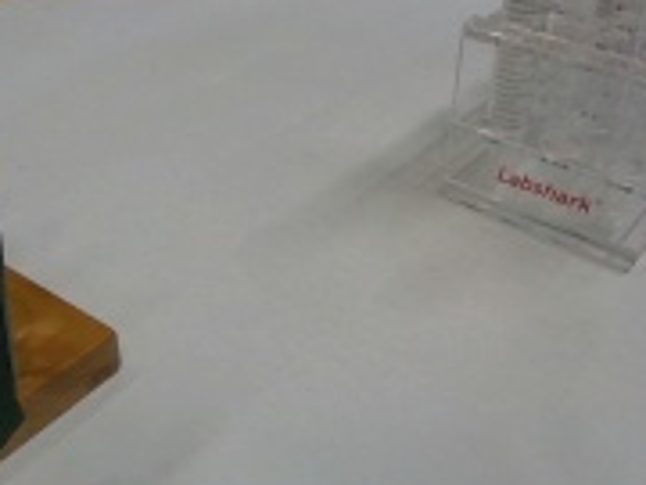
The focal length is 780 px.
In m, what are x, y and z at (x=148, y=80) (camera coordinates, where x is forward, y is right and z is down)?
(0.395, -0.089, -0.083)

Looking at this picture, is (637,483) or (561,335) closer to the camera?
(637,483)

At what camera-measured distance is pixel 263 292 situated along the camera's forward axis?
0.264m

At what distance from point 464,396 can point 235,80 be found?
230mm

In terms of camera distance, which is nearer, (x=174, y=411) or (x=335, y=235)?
(x=174, y=411)

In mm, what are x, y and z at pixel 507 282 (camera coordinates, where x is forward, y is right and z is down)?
(273, 64, 14)

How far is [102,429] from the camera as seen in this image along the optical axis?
0.215 meters

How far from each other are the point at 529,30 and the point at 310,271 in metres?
0.112

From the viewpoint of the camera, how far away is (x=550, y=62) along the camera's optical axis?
10.39 inches

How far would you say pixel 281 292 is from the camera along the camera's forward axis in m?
0.264

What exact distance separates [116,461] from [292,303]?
0.079 metres

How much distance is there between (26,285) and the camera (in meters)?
0.240

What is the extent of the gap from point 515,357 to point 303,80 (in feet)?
0.691

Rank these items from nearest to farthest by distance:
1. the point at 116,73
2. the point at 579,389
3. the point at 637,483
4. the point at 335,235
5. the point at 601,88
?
the point at 637,483 < the point at 579,389 < the point at 601,88 < the point at 335,235 < the point at 116,73

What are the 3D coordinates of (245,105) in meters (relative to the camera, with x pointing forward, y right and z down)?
(0.374, -0.037, -0.066)

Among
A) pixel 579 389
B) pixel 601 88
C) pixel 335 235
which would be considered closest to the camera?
pixel 579 389

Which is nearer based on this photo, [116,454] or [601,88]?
[116,454]

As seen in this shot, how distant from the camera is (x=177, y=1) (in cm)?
49.0

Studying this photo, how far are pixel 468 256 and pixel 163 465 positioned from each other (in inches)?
5.25

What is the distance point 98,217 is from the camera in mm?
296

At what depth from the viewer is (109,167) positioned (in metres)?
0.326

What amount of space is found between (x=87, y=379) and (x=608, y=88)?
188 mm

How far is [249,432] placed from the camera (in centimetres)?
21.6
